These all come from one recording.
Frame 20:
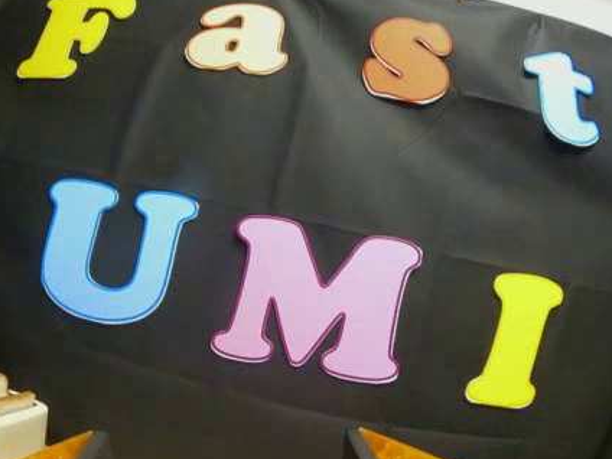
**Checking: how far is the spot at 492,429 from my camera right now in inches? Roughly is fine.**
Around 30 in.

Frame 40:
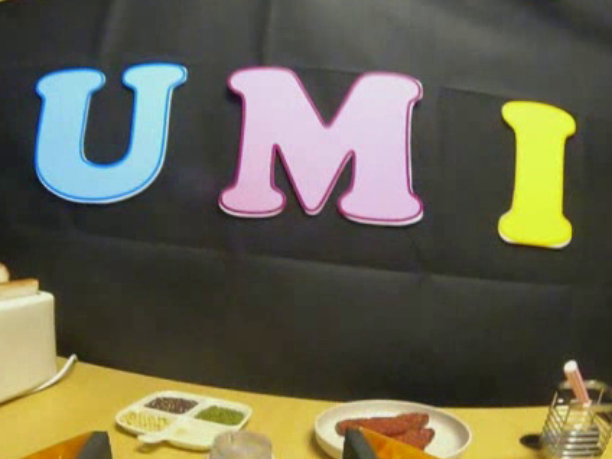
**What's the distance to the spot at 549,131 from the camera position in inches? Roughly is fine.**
The spot at 549,131 sits about 30 in away.

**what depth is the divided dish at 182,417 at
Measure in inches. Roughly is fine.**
Depth: 21 in.

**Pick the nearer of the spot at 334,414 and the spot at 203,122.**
Pretty sure it's the spot at 334,414.

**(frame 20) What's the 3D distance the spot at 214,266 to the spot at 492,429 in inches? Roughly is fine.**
I'd say 25 in.

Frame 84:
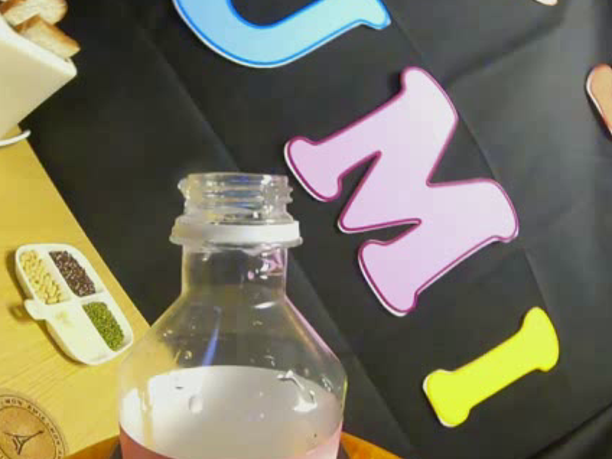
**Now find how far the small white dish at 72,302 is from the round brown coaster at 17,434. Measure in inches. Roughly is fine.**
I get 8 in.

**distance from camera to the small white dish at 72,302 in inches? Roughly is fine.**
It's 17 in away.

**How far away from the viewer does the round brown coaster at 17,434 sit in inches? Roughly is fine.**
Depth: 10 in.

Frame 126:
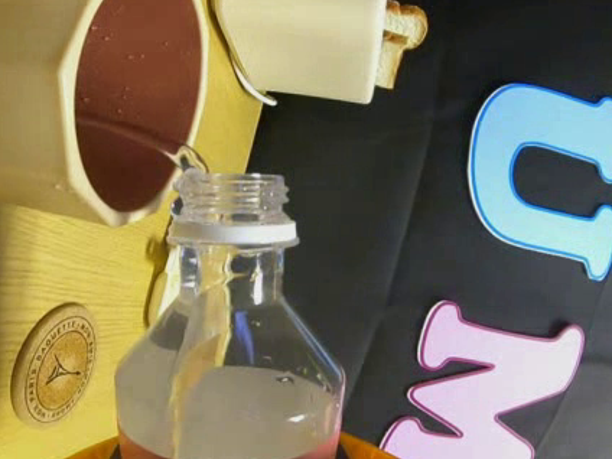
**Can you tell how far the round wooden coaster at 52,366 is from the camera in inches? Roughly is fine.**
10 in or so.

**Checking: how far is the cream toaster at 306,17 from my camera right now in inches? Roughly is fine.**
Around 14 in.

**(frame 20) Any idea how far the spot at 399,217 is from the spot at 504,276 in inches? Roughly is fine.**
Close to 9 in.

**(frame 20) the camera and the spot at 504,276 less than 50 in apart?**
Yes

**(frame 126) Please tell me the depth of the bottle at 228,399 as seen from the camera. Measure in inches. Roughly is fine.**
Looks like 4 in.

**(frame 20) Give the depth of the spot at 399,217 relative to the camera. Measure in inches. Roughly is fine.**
About 34 in from the camera.

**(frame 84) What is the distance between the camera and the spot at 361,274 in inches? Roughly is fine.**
The depth is 29 in.

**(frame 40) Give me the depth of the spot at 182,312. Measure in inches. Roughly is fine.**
Approximately 30 in.

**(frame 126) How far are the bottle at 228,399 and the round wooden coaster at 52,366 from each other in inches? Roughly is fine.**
That's roughly 8 in.

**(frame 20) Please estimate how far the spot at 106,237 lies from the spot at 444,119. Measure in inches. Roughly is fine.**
It's about 29 in.

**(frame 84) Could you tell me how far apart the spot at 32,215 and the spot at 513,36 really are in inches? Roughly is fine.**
Best guess: 33 in.

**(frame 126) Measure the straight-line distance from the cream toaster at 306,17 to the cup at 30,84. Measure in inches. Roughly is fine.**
Best guess: 14 in.

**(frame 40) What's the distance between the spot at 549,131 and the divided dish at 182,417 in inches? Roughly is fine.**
It comes to 32 in.

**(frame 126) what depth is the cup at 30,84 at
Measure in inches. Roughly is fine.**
The camera is 3 in from the cup at 30,84.

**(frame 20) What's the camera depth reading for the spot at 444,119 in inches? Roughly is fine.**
Roughly 36 in from the viewpoint.

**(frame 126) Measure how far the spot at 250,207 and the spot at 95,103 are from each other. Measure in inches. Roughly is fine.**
Approximately 3 in.

